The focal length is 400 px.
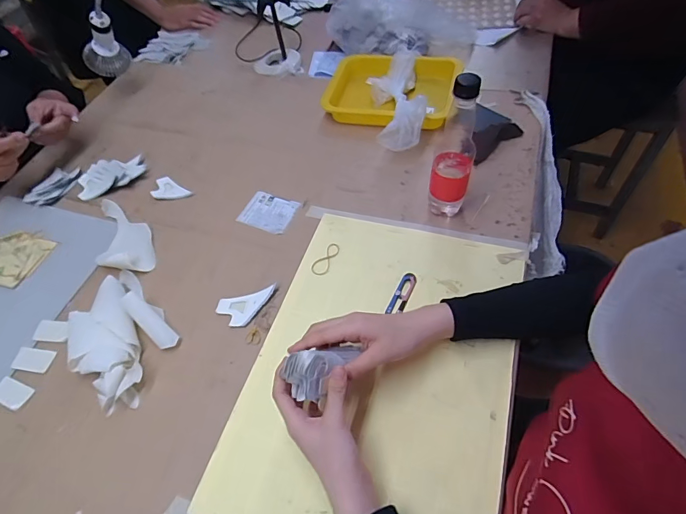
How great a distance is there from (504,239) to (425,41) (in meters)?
0.545

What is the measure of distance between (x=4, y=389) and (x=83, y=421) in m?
0.131

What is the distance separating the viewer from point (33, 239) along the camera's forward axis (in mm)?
691

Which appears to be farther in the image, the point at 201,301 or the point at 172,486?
the point at 201,301

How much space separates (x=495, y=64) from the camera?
920mm

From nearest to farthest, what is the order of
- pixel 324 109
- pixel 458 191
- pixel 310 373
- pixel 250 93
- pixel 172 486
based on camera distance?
pixel 310 373, pixel 172 486, pixel 458 191, pixel 324 109, pixel 250 93

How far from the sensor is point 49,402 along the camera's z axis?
52.5 centimetres

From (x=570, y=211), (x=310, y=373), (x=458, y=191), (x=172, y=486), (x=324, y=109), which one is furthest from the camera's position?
(x=570, y=211)

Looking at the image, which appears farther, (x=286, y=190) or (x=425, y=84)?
(x=425, y=84)

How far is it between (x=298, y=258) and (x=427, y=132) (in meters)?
0.357

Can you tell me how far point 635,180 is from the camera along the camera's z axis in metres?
1.297

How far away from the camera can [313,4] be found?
1.148 meters

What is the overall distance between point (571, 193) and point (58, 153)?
1.652m

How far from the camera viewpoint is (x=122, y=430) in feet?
1.625

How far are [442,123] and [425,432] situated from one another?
52.7cm

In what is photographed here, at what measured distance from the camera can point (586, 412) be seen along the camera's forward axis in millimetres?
294

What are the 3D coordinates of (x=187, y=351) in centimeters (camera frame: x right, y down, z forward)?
(-21.1, 12.9, 54.7)

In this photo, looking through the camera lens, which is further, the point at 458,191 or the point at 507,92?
the point at 507,92

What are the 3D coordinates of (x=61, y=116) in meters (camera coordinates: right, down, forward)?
(-0.515, -0.258, 0.735)

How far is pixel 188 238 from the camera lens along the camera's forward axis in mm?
657

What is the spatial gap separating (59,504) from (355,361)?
1.230 ft

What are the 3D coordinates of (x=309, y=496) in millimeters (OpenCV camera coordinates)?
(-36, 259, 434)

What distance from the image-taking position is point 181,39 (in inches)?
43.42
